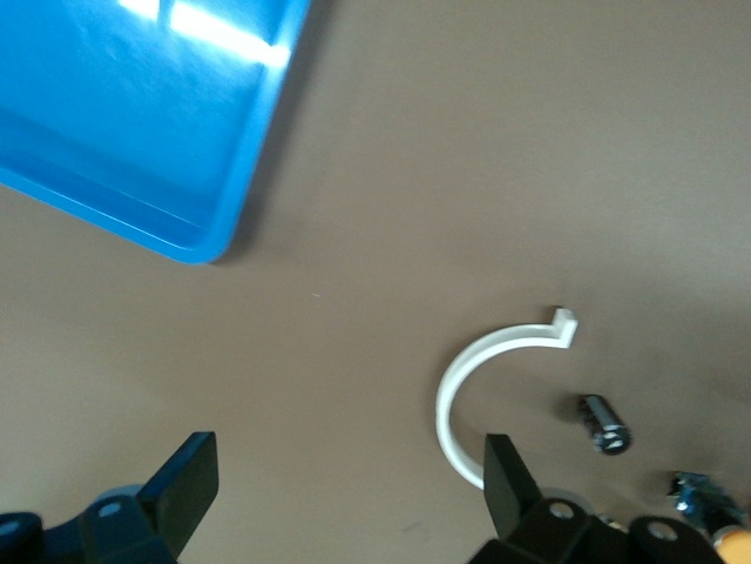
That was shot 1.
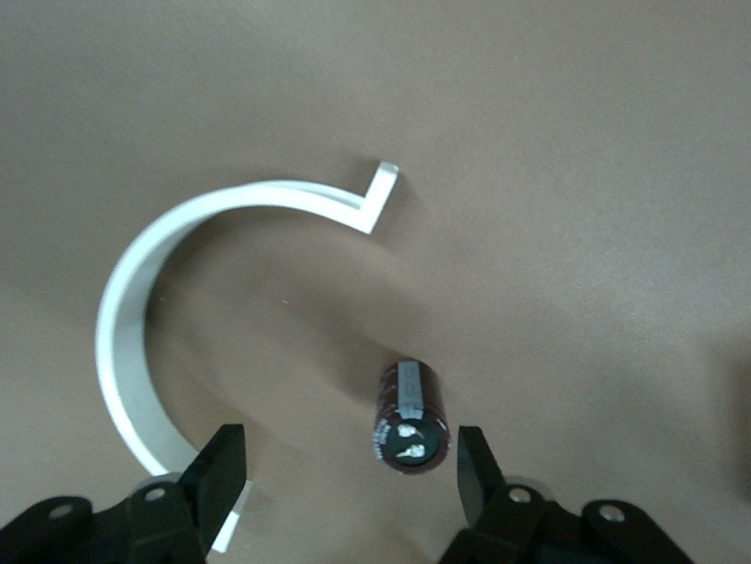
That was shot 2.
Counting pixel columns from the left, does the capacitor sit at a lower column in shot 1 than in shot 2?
no
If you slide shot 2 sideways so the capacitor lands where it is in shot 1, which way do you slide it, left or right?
right
